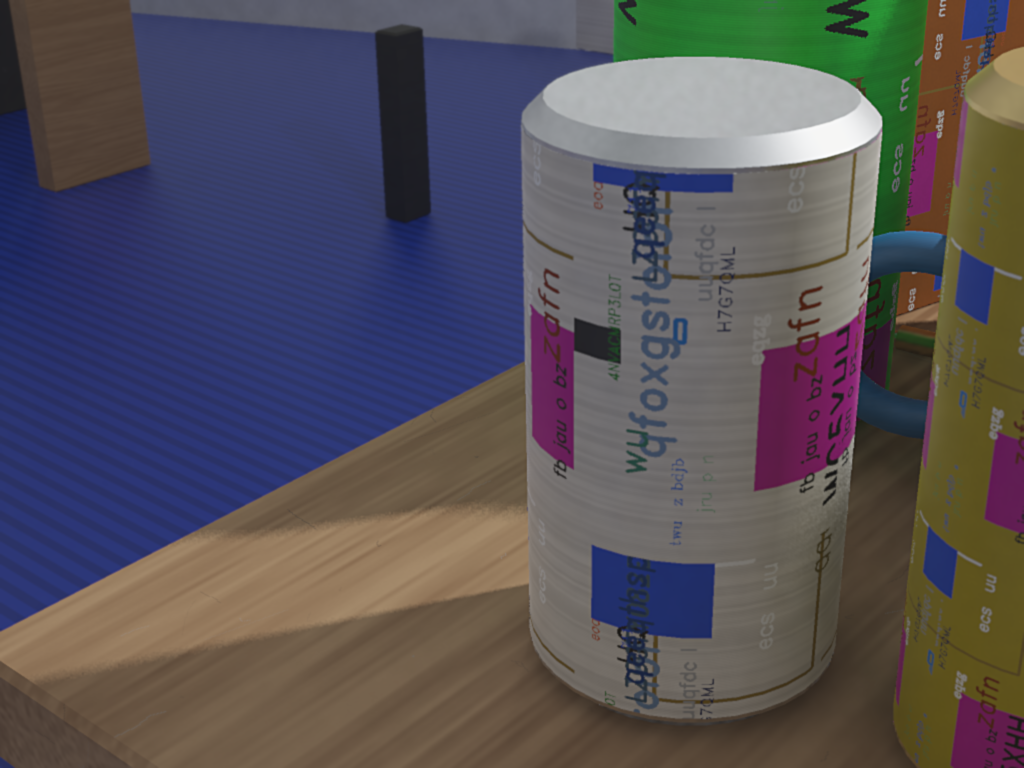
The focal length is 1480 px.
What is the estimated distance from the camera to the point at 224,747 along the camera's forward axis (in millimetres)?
295

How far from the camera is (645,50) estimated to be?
1.214 feet

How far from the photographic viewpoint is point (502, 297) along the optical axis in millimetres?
2263

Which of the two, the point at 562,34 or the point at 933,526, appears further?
the point at 562,34

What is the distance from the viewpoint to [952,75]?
0.458 meters

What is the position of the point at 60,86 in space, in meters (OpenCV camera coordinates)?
(-0.831, -0.548, 2.717)

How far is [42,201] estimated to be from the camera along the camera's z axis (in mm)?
2729

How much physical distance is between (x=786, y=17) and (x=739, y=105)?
0.314ft

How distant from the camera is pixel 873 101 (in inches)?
14.30

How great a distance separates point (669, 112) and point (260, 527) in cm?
16.7

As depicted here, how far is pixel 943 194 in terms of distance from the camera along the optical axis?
47.6 cm

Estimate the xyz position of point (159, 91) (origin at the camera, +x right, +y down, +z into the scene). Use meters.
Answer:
(-0.824, -0.684, 3.450)

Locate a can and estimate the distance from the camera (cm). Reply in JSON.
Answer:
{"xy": [692, 377], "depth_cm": 26.0}

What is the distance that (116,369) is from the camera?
80.78 inches

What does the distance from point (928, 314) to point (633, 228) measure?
262mm

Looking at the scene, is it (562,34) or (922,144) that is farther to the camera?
(562,34)

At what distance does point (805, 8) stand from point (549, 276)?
121 mm
